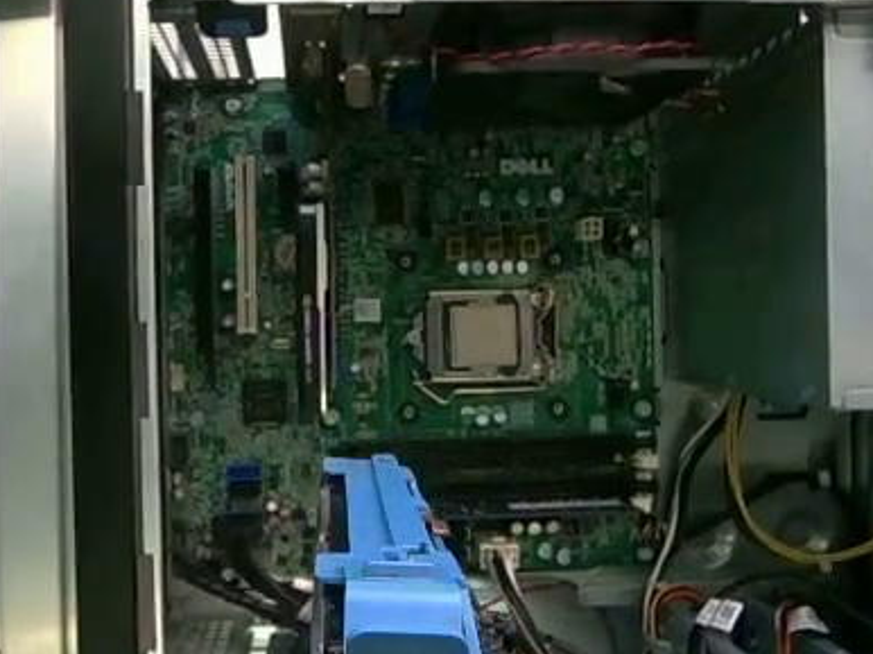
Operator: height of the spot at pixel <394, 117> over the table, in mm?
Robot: 28 millimetres.
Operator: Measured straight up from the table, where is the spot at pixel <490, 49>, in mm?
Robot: 157 millimetres.
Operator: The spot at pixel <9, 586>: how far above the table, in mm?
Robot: 0 millimetres.
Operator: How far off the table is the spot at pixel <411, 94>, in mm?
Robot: 48 millimetres.
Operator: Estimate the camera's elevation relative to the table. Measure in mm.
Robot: 461 millimetres.
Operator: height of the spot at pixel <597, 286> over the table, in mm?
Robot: 17 millimetres.
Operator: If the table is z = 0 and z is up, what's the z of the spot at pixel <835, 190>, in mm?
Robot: 157 millimetres.
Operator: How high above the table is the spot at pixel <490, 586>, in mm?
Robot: 39 millimetres.
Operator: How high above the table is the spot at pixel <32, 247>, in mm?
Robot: 0 millimetres.
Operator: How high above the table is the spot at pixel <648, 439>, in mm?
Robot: 25 millimetres.
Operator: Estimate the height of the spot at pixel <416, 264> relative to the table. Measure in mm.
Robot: 18 millimetres.
